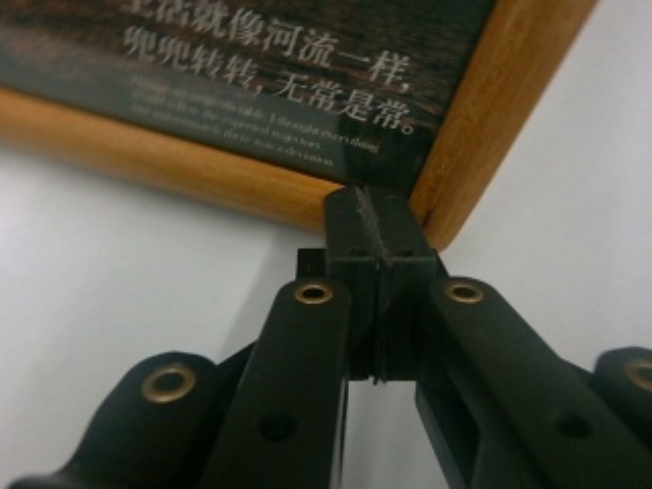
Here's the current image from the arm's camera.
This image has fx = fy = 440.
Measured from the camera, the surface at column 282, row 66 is 8.8 cm away.
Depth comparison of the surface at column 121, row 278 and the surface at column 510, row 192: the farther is the surface at column 510, row 192.
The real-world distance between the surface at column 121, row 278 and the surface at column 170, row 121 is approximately 4.2 cm.
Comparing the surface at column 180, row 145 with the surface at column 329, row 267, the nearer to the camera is the surface at column 329, row 267.
